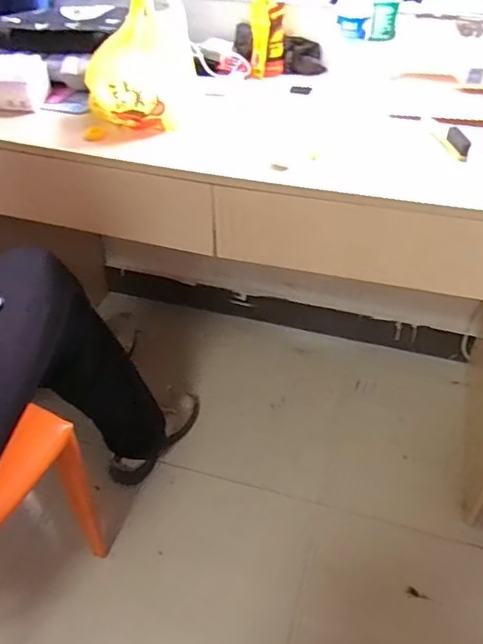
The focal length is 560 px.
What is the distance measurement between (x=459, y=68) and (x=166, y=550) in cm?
120.9

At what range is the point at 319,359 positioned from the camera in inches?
66.69

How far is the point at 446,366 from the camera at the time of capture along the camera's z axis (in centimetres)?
160.1

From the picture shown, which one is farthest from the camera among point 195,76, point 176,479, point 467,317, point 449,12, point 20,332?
point 467,317

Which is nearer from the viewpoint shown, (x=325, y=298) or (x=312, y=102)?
(x=312, y=102)

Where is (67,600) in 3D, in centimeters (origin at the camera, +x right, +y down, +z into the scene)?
(-35.7, 57.2, 115.1)

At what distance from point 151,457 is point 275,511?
12.61 inches

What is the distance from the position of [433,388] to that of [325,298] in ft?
1.349

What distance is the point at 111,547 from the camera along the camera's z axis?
1.241 meters

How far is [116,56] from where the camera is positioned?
0.940 metres

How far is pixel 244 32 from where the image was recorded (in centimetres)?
128.8

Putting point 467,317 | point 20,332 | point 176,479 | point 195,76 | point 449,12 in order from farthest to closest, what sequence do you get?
point 467,317
point 176,479
point 449,12
point 195,76
point 20,332

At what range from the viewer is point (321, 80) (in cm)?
119.4

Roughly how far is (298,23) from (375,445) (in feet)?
3.338

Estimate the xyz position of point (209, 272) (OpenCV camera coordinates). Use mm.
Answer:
(-95, -148, 1673)

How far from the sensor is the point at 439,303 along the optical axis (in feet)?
5.329

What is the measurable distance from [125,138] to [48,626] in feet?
3.133

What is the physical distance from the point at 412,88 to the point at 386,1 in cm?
18.1

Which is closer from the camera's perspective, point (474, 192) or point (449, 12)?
point (474, 192)

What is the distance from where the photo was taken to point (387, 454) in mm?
1412

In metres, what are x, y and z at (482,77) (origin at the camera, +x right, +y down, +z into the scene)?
(0.480, -0.487, 1.110)

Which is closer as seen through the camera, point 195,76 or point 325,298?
point 195,76

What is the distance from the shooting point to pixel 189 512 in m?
1.271
